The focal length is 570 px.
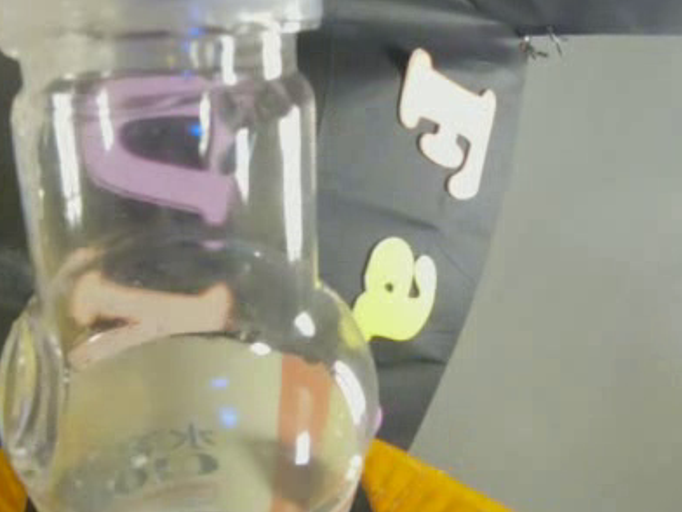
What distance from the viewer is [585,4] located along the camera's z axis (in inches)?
45.59

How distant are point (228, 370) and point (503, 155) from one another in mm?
1563

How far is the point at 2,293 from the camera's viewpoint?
2.341 ft

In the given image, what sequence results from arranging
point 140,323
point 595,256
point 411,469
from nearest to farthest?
point 140,323 < point 411,469 < point 595,256

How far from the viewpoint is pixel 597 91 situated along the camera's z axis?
154.2 cm

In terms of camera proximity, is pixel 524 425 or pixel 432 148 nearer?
pixel 432 148

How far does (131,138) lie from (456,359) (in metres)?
1.817

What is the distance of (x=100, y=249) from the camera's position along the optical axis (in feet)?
0.231

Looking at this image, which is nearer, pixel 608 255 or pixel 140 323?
pixel 140 323

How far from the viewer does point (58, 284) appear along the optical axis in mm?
74

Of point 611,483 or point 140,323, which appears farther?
point 611,483

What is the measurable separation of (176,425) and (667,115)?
167.4 centimetres

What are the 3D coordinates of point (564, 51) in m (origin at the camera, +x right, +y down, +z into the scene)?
(0.748, -0.707, 1.619)

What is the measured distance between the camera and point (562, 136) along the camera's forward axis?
1.621m

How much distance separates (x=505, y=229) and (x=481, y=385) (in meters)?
0.556

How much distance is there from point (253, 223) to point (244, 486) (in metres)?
0.045

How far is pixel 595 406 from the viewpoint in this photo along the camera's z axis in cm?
146.6

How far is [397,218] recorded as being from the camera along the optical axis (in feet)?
4.134

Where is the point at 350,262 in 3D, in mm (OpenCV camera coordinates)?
(21, 15, 1178)

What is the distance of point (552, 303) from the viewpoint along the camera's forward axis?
5.289ft

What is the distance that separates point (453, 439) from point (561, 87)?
1294mm

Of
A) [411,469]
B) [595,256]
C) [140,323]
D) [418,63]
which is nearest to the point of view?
[140,323]

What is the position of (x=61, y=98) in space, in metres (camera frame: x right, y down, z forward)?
(-0.034, -0.022, 0.061)
